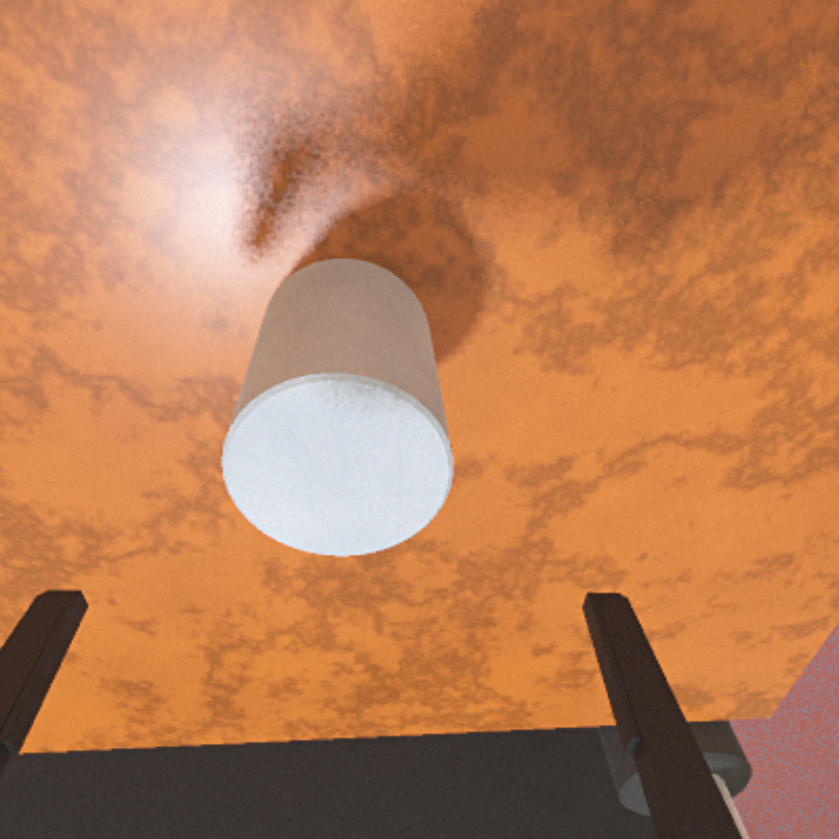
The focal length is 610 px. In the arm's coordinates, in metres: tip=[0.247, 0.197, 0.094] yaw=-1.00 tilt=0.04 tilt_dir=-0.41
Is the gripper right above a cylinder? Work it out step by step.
Cylinder: pixel (339, 415)
Where the gripper would land: (343, 471)
Offset right in the picture ≈ 0.000 m
Offset up in the picture ≈ 0.017 m
Picture right, in the arm's axes = (cos(yaw), sin(yaw)) = (cos(-1.00), sin(-1.00)) = (0.540, -0.841)
Picture up, in the arm's axes = (-sin(yaw), cos(yaw)) = (0.841, 0.540)
Move = offset right × picture right + offset up × picture up = 0.000 × (0.540, -0.841) + 0.017 × (0.841, 0.540) = (0.014, 0.009) m
Target = tip + move = (0.247, 0.197) + (0.014, 0.009) = (0.261, 0.206) m
Distance to move = √(0.014² + 0.009²) = 0.017 m
Lined up (within 0.02 m)? 0.017 < 0.02, so yes
